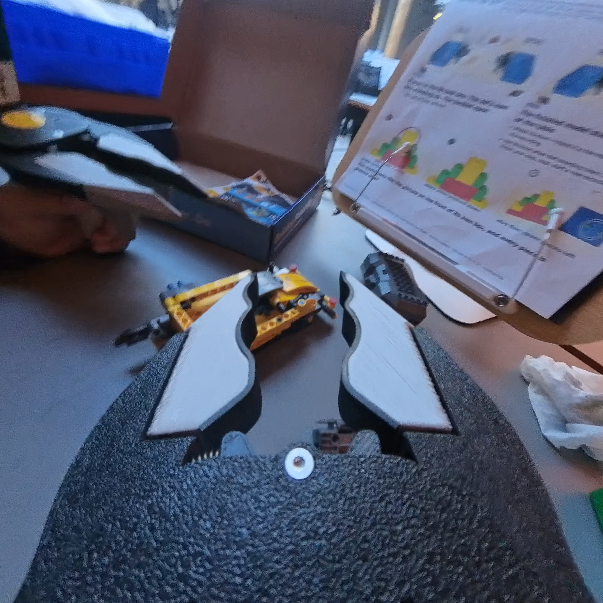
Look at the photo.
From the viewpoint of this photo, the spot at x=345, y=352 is 25.1 cm away.
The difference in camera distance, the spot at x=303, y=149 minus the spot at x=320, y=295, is 19.1 cm.
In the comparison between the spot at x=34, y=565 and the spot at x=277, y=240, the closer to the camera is the spot at x=34, y=565.
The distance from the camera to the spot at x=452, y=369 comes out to 7.8 cm.
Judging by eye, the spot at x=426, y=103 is 29.2 cm from the camera.
